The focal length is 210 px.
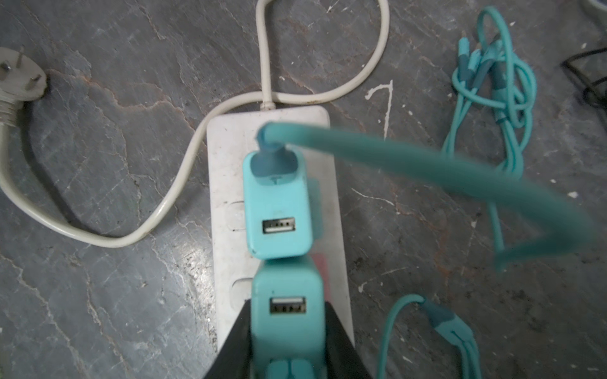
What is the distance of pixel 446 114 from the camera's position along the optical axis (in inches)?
6.44

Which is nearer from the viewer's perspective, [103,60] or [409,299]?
[409,299]

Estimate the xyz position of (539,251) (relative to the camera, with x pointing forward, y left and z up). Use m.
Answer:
(0.151, -0.177, -0.041)

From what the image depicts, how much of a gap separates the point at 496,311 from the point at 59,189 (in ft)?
1.07

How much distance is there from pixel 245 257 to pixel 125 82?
6.40 inches

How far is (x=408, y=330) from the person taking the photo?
14.7cm

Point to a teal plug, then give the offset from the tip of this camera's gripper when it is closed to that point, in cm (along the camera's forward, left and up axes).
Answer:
(286, 315), offset (-2.2, 0.1, 1.0)

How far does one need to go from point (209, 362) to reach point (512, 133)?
26.2 centimetres

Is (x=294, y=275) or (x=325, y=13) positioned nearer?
(x=294, y=275)

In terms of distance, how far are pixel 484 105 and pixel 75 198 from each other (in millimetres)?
318

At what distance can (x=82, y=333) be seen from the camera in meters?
0.15

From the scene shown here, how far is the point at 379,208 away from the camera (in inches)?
6.15

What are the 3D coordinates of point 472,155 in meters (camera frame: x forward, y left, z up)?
(0.160, -0.137, 0.024)

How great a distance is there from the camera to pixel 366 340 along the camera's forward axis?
5.78 inches

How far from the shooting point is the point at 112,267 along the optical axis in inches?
6.01

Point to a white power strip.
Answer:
(229, 157)

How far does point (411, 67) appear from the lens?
0.550ft

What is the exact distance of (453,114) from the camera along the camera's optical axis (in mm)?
164
